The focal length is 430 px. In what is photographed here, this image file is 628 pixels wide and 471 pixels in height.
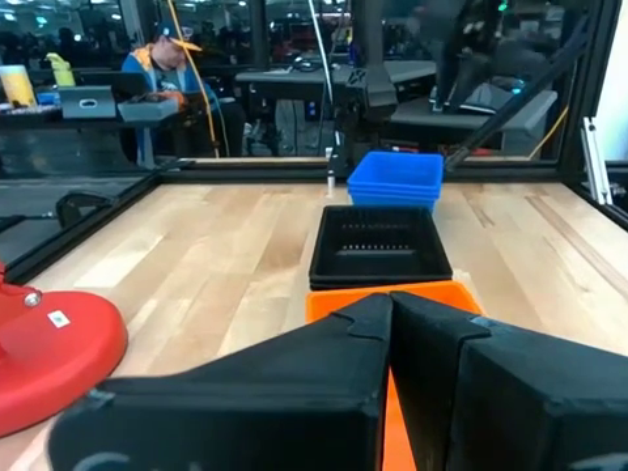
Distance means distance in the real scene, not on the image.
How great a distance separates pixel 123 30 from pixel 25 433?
11.713 ft

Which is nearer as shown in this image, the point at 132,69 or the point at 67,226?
the point at 67,226

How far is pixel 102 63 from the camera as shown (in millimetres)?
3317

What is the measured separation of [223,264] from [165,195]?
12.82 inches

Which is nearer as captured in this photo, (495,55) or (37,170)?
(495,55)

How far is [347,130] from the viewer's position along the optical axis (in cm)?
77.0

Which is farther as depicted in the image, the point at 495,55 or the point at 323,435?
the point at 495,55

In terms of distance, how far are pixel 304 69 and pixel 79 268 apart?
3.142 ft

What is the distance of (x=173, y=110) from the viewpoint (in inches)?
85.44

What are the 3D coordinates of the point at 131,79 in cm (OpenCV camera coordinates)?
(-91.3, -78.7, 221.2)

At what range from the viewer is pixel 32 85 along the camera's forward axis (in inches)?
97.15

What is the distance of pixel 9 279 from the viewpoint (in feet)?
1.64

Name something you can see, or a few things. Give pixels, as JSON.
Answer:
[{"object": "orange basket", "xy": [453, 300]}]

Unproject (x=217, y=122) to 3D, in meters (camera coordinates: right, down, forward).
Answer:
(-0.600, -0.714, 2.737)

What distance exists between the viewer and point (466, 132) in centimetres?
96.6

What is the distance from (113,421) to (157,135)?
273.2 centimetres

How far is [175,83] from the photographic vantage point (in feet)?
8.00

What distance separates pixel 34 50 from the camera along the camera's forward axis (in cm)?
334.8
